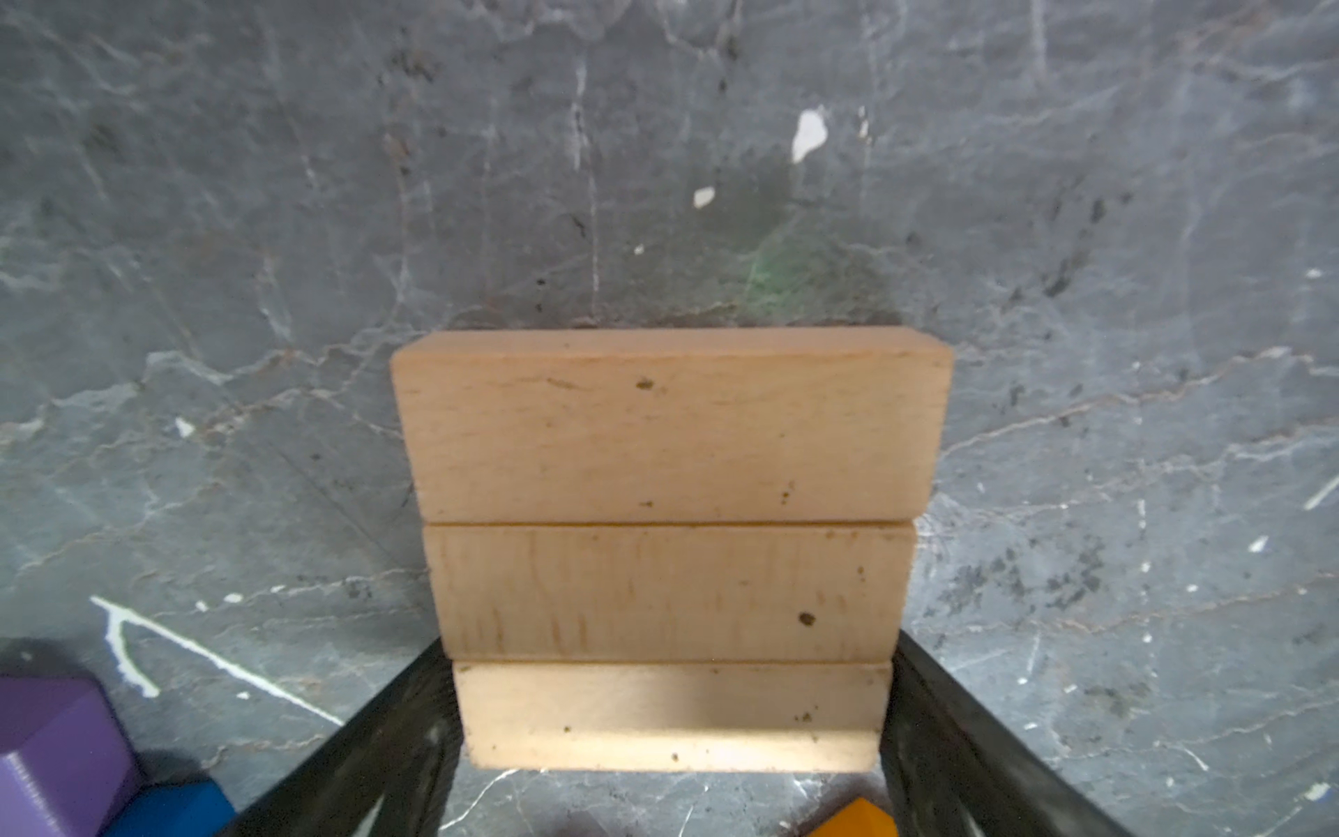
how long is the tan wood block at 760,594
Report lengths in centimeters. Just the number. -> 7.4
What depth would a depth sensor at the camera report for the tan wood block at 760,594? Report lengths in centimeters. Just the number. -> 7.4
